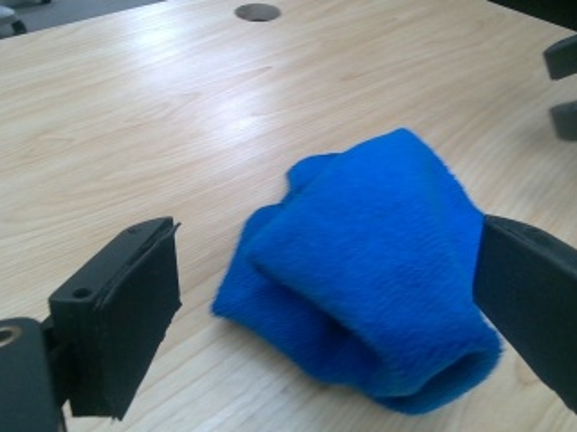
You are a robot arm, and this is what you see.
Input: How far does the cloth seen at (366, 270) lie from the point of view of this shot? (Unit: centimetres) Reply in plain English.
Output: The camera sees the cloth seen at (366, 270) at a depth of 13.7 centimetres.
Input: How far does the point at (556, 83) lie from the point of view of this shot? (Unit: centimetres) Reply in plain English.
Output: The camera sees the point at (556, 83) at a depth of 34.4 centimetres.
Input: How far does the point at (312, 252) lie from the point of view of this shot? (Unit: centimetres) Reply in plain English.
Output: The camera sees the point at (312, 252) at a depth of 14.2 centimetres.
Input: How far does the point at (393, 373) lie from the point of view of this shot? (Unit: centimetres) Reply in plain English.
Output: The camera sees the point at (393, 373) at a depth of 12.9 centimetres.
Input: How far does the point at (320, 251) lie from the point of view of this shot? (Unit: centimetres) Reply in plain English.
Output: The camera sees the point at (320, 251) at a depth of 14.2 centimetres.
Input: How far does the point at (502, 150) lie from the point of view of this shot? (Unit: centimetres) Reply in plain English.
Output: The camera sees the point at (502, 150) at a depth of 27.7 centimetres.
